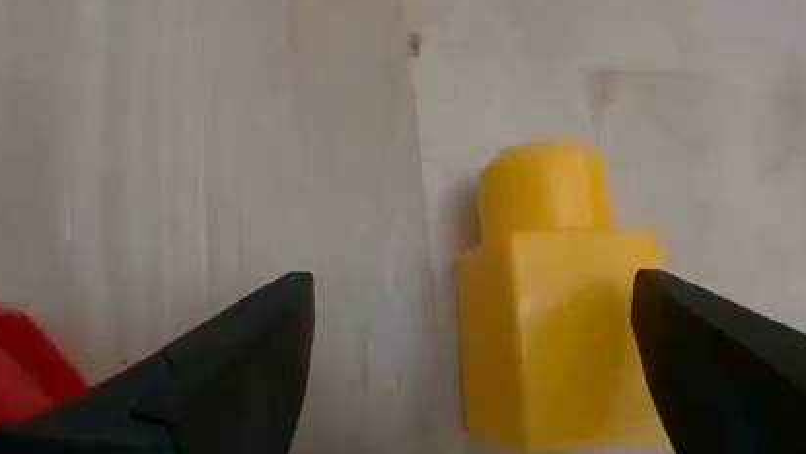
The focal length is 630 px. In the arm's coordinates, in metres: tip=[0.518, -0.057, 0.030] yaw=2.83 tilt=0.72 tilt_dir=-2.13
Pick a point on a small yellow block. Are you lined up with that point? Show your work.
Small yellow block: pixel (551, 302)
Spot straight below the gripper: (431, 317)
Gap right in the picture ~ 0.015 m
Gap up in the picture ~ -0.001 m
Picture right, in the arm's axes = (cos(yaw), sin(yaw)) = (cos(2.83), sin(2.83)) = (-0.952, 0.307)
Picture up, in the arm's axes = (-sin(yaw), cos(yaw)) = (-0.307, -0.952)
Move = gap right * picture right + gap up * picture up = 0.015 * (-0.952, 0.307) + (-0.001) * (-0.307, -0.952) = (-0.014, 0.006) m
Target = tip + move = (0.518, -0.057) + (-0.014, 0.006) = (0.504, -0.051) m
Length of the move = sqrt((-0.014)**2 + 0.006**2) = 0.015 m
Lined up (within 0.02 m)? 0.015 < 0.02, so yes
